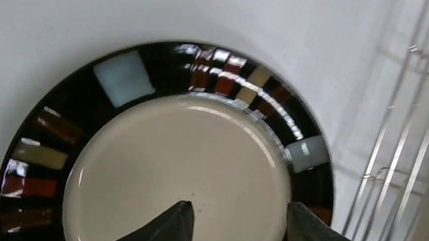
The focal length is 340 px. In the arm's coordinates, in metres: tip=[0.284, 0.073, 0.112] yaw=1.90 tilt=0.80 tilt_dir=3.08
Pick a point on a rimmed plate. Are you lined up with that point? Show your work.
Rimmed plate: at (171, 192)
Spot straight below the gripper: (191, 172)
Gap right in the picture ≈ -0.015 m
Gap up in the picture ≈ -0.013 m
Picture right, in the arm's axes = (cos(yaw), sin(yaw)) = (cos(1.90), sin(1.90)) = (-0.323, 0.946)
Picture up, in the arm's axes = (-sin(yaw), cos(yaw)) = (-0.946, -0.323)
Move = gap right · picture right + gap up · picture up = -0.015 · (-0.323, 0.946) + (-0.013) · (-0.946, -0.323) = (0.017, -0.010) m
Target = tip + move = (0.284, 0.073) + (0.017, -0.010) = (0.301, 0.063) m
Length of the move = √(0.017² + (-0.010)²) = 0.01972 m
Lined up (within 0.02 m)? 0.01972 < 0.02, so yes
